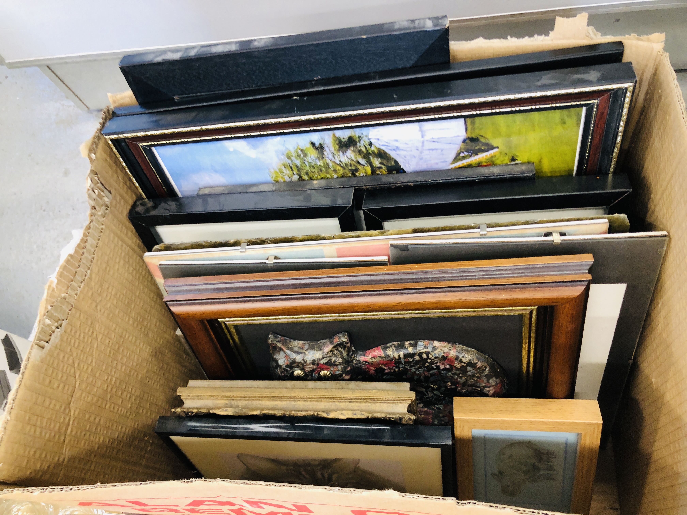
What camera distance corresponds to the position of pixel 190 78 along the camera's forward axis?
2.28 ft

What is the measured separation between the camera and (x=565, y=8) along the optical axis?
91cm

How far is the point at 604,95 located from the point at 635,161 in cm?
17

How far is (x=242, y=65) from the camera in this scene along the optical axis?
675mm

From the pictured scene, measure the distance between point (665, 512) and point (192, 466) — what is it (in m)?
0.68

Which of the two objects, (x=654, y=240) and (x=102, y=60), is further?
(x=102, y=60)

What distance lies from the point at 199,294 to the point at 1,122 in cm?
124

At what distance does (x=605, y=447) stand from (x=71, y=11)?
138 cm

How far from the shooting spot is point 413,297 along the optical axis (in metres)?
0.64

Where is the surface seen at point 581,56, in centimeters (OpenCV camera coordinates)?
(29, -25, 63)

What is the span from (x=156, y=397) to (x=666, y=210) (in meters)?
0.81

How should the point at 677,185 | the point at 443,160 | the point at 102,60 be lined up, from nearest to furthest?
the point at 677,185
the point at 443,160
the point at 102,60

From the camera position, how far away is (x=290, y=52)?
0.66m

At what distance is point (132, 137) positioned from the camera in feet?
2.38

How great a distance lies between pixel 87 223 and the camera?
77 centimetres

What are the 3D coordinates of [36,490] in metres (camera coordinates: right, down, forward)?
(-0.34, 0.26, 0.57)

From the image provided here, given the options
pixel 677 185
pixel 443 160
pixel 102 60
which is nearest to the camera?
pixel 677 185

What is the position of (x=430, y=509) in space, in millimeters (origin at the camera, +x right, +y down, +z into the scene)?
(85, 247, 503)

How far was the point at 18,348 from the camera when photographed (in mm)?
917

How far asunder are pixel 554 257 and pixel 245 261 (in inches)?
15.6

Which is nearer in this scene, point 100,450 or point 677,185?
point 677,185

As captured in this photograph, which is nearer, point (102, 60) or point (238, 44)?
point (238, 44)

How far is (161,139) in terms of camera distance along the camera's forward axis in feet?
2.37
